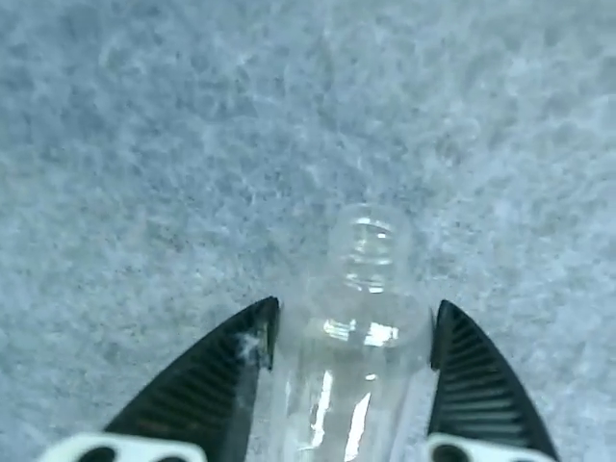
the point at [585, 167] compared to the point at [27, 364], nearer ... the point at [585, 167]
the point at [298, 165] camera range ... 4.7 inches
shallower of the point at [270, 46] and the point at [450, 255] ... the point at [270, 46]
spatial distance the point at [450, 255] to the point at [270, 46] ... 3.0 inches
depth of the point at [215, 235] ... 5.1 inches
